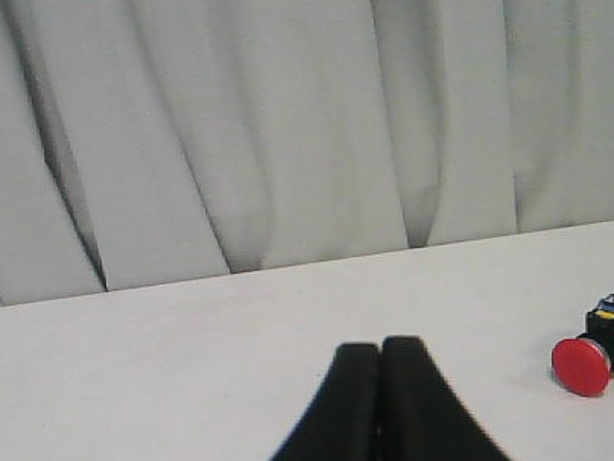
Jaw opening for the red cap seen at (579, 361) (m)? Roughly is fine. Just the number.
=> 0.03
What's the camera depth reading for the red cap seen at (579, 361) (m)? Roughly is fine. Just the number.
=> 0.44
